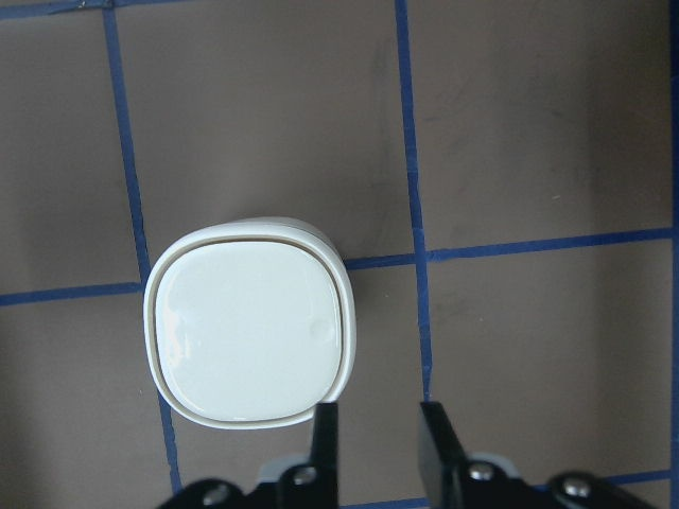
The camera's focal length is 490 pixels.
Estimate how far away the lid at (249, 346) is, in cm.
32.0
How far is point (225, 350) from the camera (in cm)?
30.6
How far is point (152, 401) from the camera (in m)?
0.450
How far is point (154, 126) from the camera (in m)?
0.413
